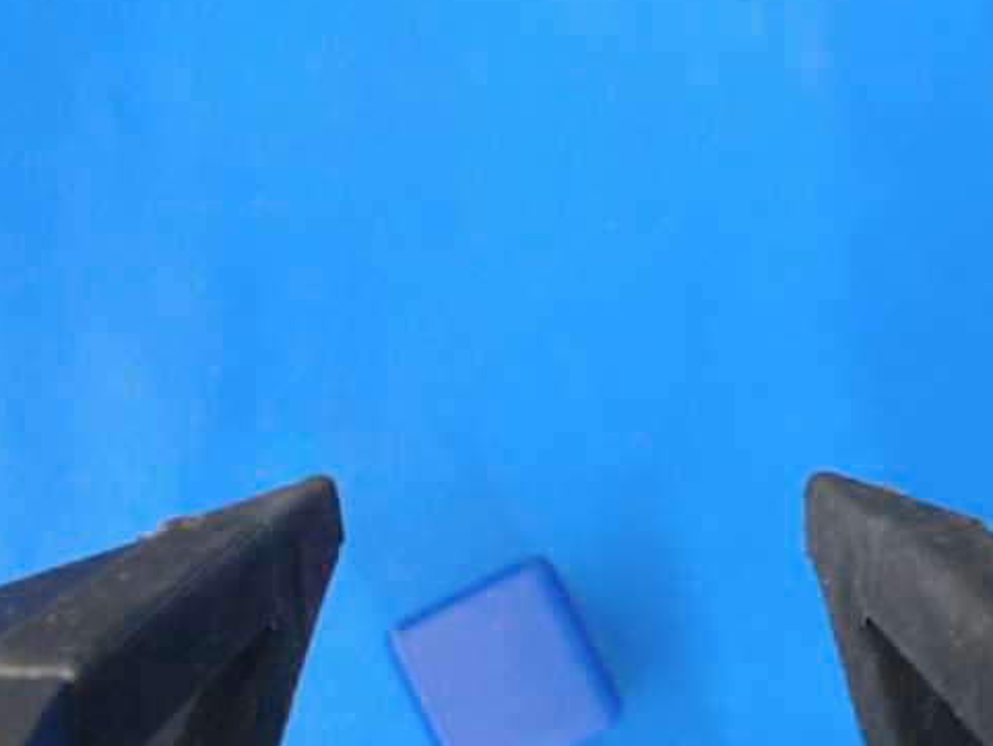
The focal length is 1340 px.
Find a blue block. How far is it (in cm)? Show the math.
Location: (506, 674)
Edge pixels: (426, 715), (585, 636)
Apparent span = sqrt((585 - 426)^2 + (715 - 636)^2) = 178 px
Physical span ≈ 4.0 cm
Distance = focal length * physical span / apparent span = 1340 * 4.0 / 178 = 30.1 cm
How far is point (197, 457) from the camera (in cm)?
34.2
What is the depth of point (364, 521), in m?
0.342
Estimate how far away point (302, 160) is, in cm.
35.9
